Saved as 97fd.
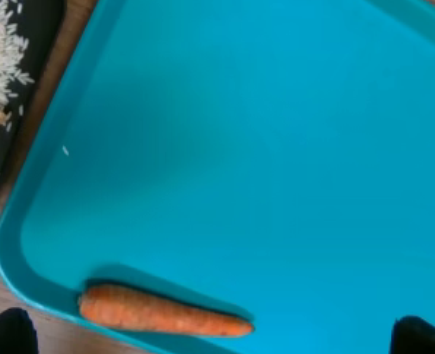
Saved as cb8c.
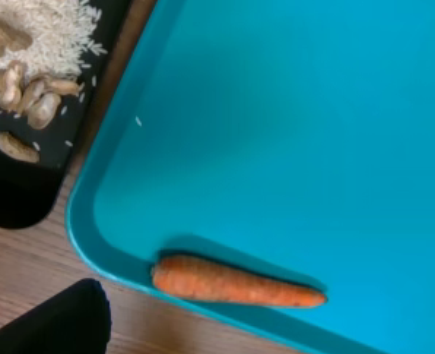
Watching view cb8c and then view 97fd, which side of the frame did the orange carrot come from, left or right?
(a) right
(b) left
a
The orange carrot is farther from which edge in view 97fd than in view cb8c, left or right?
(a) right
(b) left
a
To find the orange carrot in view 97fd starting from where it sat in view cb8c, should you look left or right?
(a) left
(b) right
a
